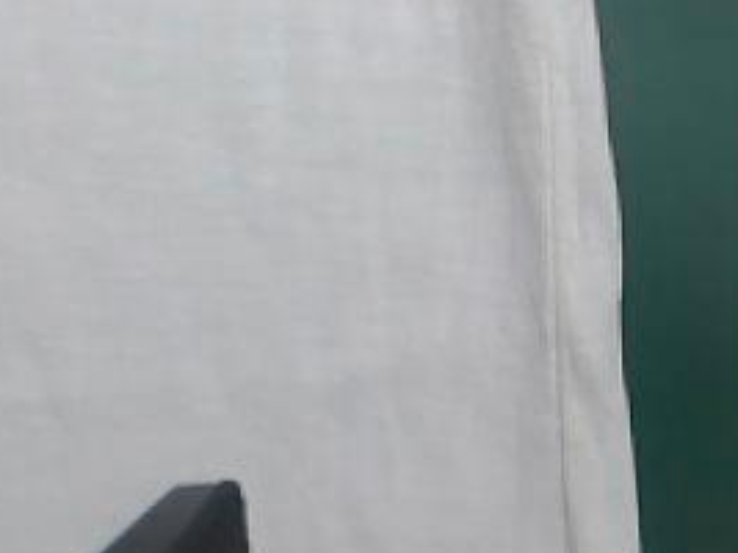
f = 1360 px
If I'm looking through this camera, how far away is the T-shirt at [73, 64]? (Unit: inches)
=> 11.1
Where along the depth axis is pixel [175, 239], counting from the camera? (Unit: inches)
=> 11.0
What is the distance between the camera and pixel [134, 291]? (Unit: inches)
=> 11.0
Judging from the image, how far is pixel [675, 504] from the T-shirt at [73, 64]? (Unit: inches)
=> 5.8
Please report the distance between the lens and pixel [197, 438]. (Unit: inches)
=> 10.9
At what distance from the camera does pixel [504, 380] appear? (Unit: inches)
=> 10.5
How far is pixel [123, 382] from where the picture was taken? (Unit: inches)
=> 11.0
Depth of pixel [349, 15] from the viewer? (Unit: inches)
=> 10.7
